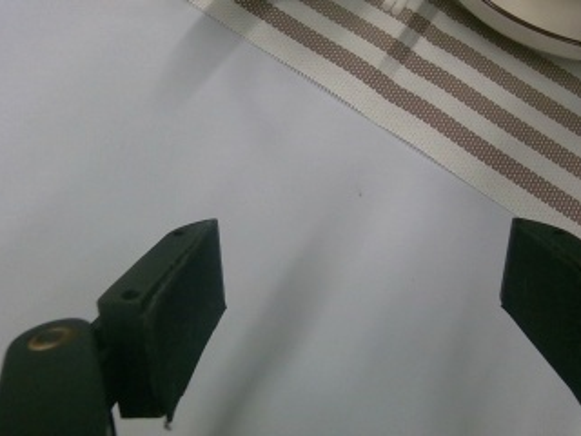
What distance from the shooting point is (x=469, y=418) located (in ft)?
0.476

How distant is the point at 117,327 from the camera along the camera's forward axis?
0.068m

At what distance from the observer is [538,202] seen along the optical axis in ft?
0.571

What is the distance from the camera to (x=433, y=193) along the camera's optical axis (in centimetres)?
17.4

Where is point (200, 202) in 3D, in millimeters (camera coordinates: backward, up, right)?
(-170, 6, -37)

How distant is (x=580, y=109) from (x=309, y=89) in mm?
141

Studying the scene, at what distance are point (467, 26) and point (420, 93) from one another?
5.5 cm

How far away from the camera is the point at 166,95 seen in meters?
0.186

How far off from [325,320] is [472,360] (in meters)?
0.061

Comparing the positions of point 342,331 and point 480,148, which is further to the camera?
point 480,148

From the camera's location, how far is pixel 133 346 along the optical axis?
0.069 metres

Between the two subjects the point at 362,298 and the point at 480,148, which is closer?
the point at 362,298

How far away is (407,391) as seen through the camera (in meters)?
0.148

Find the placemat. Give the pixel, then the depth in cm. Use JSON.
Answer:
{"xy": [576, 164], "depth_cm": 18.1}

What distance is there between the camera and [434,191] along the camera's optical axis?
0.175 m

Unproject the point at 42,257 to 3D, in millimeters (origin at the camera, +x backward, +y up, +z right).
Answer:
(-162, -15, -96)

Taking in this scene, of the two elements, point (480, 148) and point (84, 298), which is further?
point (480, 148)

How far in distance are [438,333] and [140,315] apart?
12.6 cm
